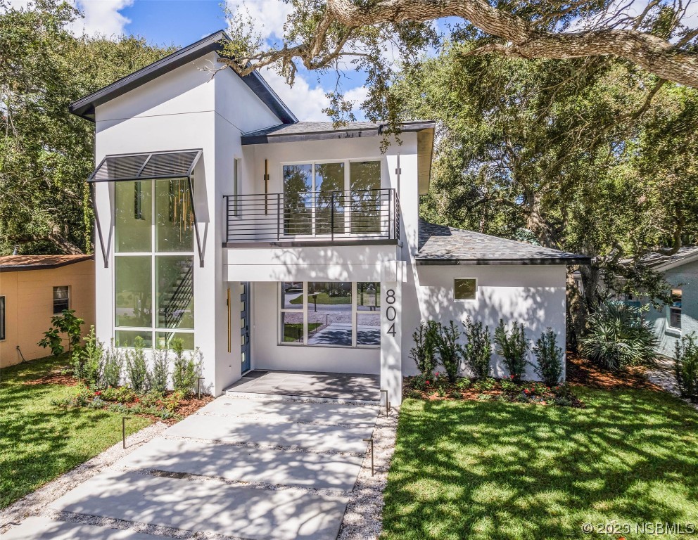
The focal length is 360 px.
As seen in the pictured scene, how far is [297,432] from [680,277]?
1450 cm

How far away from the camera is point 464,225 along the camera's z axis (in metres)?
21.6

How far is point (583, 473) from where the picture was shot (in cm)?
520

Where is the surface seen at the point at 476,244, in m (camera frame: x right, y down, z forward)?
(3.77, -0.76, 10.75)

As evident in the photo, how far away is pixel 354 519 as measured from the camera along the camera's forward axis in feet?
14.3

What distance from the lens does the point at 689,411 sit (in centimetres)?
780

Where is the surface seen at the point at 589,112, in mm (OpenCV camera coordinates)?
(5511, -3607, 8305)

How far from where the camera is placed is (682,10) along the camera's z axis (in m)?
6.20

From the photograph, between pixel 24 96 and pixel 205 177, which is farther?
pixel 24 96

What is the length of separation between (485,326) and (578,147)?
490 centimetres

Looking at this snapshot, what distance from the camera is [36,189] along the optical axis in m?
13.6

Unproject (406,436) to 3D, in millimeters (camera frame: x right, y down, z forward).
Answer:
(1028, 2984, 6492)

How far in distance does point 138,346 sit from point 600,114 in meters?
11.9

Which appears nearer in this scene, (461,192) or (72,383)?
(72,383)

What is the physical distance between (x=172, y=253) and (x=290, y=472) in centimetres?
590

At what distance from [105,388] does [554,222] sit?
61.2 ft

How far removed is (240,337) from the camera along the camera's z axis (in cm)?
981

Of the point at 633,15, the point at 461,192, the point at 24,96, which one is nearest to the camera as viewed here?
the point at 633,15

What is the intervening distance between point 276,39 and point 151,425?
320 inches

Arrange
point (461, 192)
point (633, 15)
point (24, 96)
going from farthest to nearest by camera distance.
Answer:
1. point (461, 192)
2. point (24, 96)
3. point (633, 15)

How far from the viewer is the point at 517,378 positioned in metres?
9.50

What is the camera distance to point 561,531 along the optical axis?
4.04 m

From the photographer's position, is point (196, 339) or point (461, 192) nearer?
point (196, 339)
